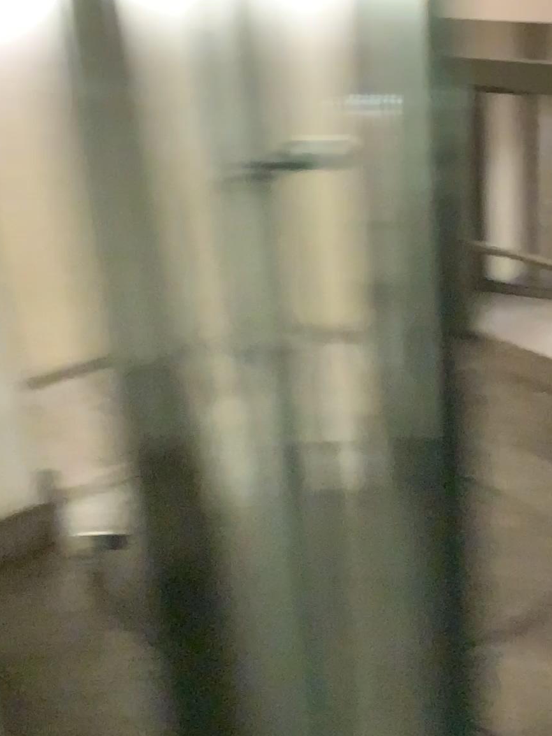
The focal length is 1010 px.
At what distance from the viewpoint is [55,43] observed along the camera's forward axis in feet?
7.66

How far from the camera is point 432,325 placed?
118 inches

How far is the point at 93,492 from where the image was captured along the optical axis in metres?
2.75

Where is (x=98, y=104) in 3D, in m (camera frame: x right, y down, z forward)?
(-0.43, -0.64, 2.43)

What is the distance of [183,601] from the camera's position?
7.69 feet

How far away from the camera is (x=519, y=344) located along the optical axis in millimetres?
3161

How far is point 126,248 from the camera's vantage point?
2.59m

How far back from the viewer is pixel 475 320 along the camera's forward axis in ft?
10.8

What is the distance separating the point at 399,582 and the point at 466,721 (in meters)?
0.48

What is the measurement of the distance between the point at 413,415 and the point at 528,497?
0.45 metres

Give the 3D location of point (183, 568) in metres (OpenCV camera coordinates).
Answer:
(-0.22, 0.47, 2.47)

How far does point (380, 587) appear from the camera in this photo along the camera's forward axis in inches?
91.9

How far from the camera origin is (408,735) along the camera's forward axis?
1.93 m

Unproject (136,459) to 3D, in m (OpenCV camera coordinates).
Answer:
(-0.38, 0.25, 2.83)

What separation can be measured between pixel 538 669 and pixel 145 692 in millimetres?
767
